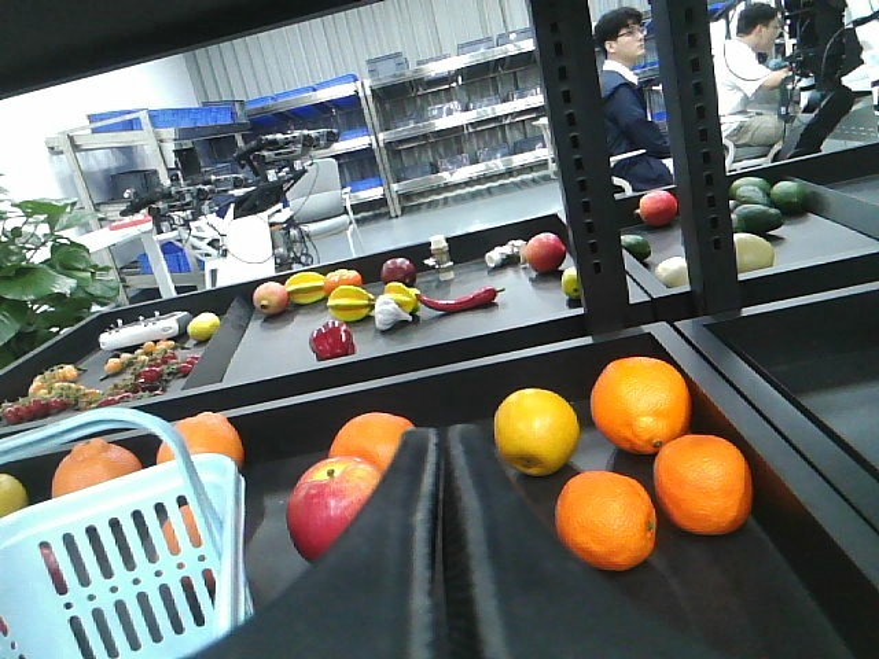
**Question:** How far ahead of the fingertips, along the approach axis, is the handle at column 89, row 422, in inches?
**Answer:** 8.1 inches

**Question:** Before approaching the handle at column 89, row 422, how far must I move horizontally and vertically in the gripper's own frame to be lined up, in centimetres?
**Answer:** 17.4 centimetres left / 10.7 centimetres down

